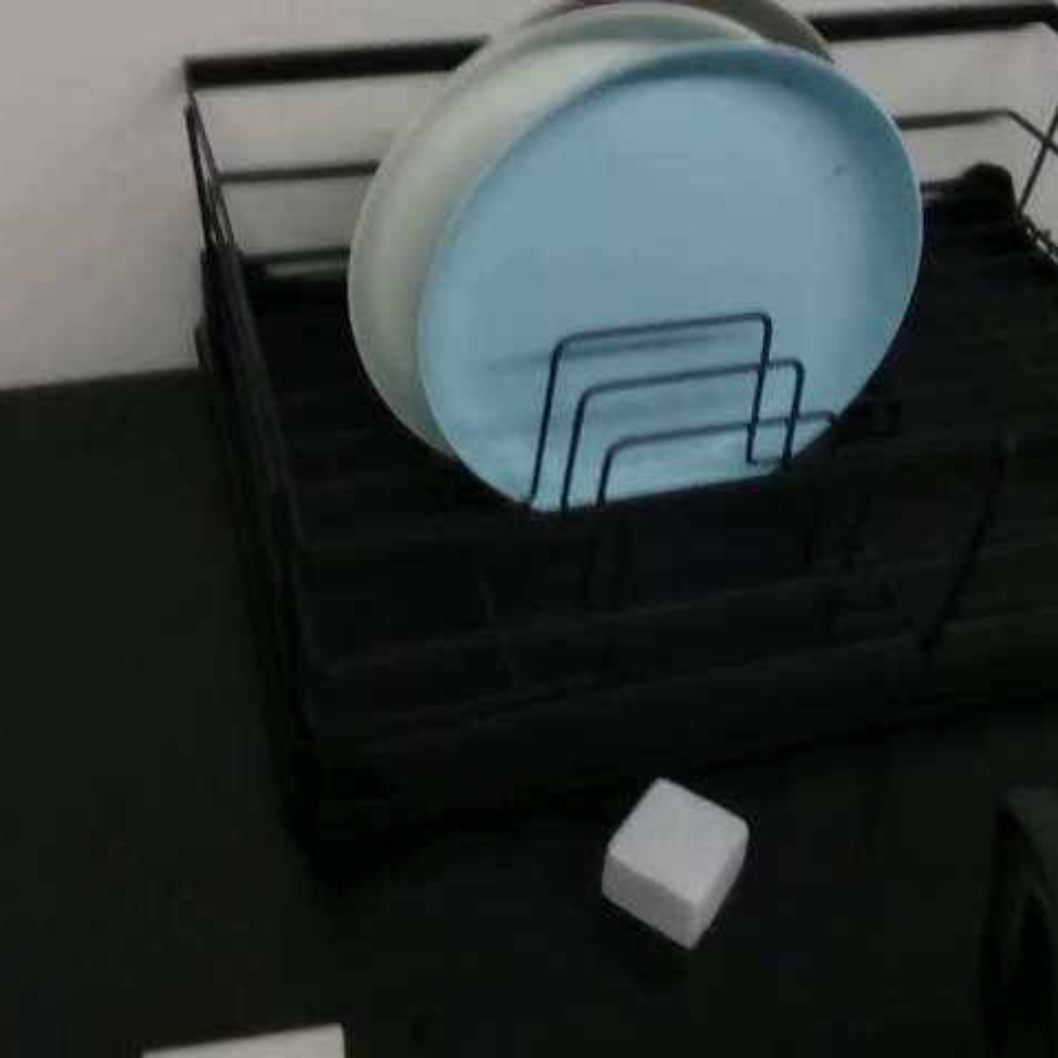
**Give me the width of the white cube at [679, 847], please. A rough figure will do.**
4 cm.

**Between the light-blue plate at [713, 181] and the white cube at [679, 847], what's closest to the camera?**
The white cube.

